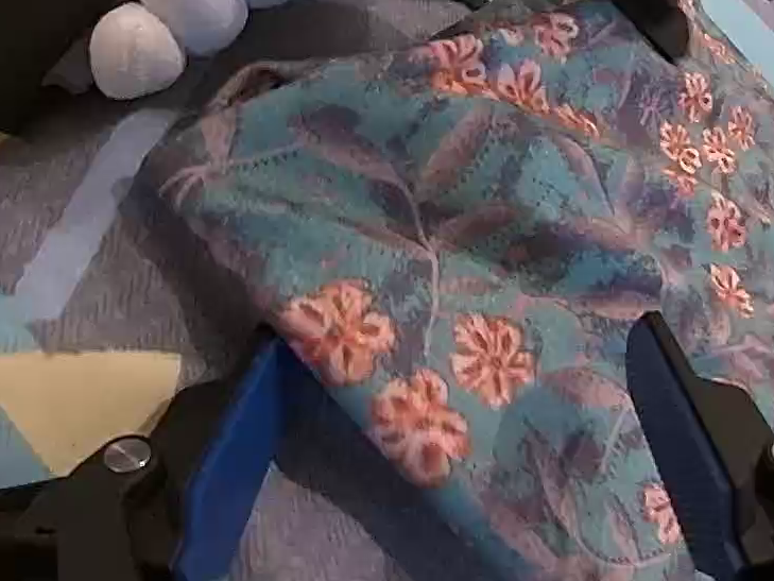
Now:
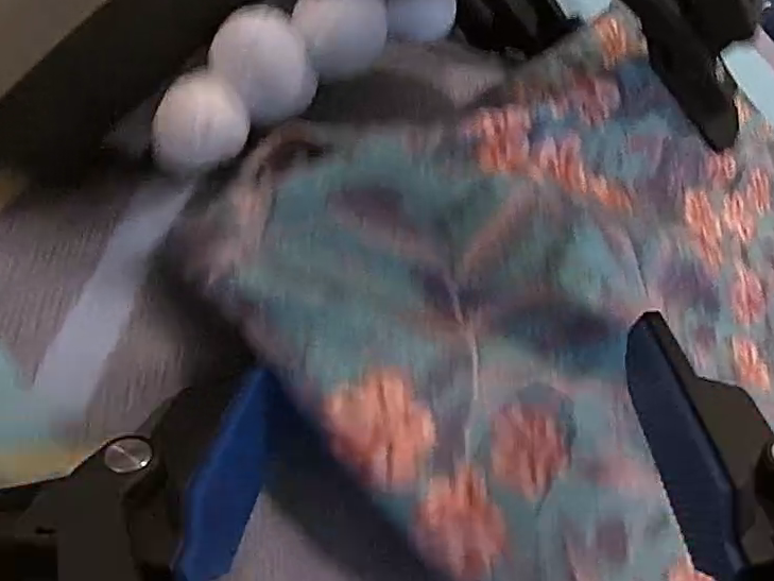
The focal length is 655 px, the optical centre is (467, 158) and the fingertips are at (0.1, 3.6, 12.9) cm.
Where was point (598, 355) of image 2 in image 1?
[563, 268]
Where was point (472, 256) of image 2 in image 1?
[428, 172]
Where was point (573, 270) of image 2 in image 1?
[530, 184]
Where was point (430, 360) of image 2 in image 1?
[389, 270]
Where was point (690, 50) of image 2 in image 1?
out of view
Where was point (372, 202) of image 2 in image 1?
[329, 124]
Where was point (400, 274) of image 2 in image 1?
[360, 190]
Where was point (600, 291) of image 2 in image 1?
[559, 205]
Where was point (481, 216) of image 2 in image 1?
[436, 133]
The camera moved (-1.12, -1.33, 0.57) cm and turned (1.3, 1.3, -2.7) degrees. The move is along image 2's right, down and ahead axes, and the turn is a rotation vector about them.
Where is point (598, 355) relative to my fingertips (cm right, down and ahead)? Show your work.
Match in image 1: (563, 268)
Lens distortion: too large to triangulate
Estimated depth ≈ 12.9 cm
Right of the camera ≈ 2.7 cm
Down from the camera ≈ 4.1 cm
Offset = (right, down, depth) - fingertips = (2.7, 4.1, 12.9) - (0.1, 3.6, 12.9) = (2.6, 0.5, 0.0) cm
Would closing now pinch that exact spot? maybe
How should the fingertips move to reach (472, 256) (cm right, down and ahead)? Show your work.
Match in image 1: (428, 172)
Lens distortion: small
With the camera's turn undone = (428, 172) rotated by (-1.3, -1.3, 2.7) degrees = (412, 185)
Shift in y = 185 - 256 = -71 px
Pixels from centre = 185 - 158 = 27 px
Depth = (focal length · move down - pixels from centre · move ahead) / shift = (655 · (-1.33) - 27 · 0.57) / (-71) = (-871.15 - 15.39) / (-71) = -886.54 / (-71) = 12.5 cm
Right of the camera = (x - centre x) · depth / focal length = (472 - 467) · 12.5 / 655 = 0.1 cm
Down from the camera = (y - centre y) · depth / focal length = (256 - 158) · 12.5 / 655 = 1.9 cm
Offset = (right, down, depth) - fingertips = (0.1, 1.9, 12.5) - (0.1, 3.6, 12.9) = (0.0, -1.7, -0.4) cm
Would closing now pinch that exact spot? no
